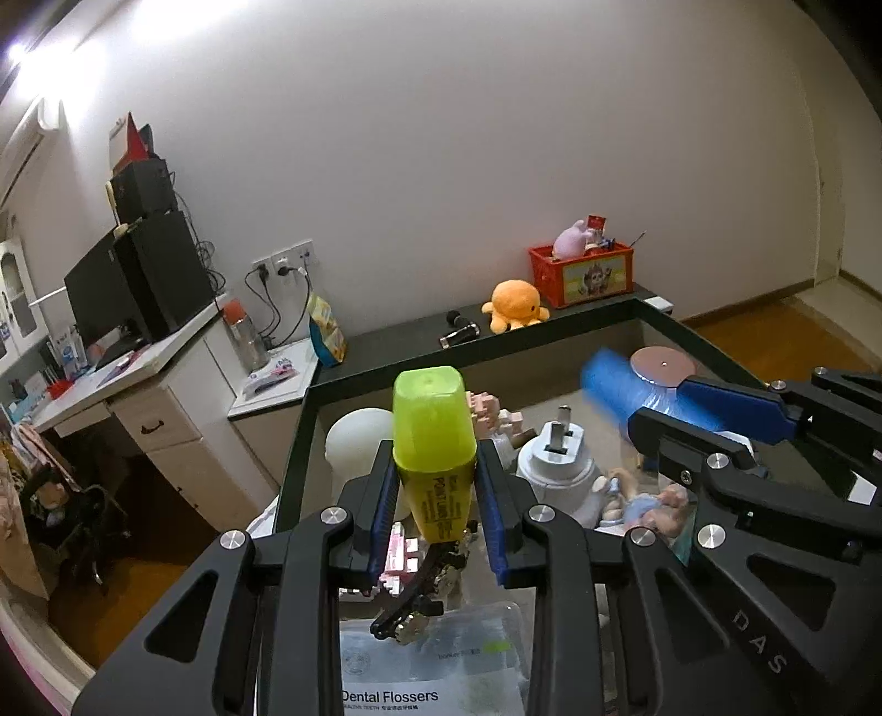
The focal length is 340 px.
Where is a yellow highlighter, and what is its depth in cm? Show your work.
Location: (433, 436)
Edges: (394, 460), (475, 449)
Size in pixels = √((475 − 394)² + (460 − 449)²) = 82 px
Real size ≈ 2.5 cm
Distance = focal length × real size / size in pixels = 340 × 2.5 / 82 = 10.4 cm
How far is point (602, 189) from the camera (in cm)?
104.8
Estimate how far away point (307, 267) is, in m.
1.093
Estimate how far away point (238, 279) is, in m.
1.075
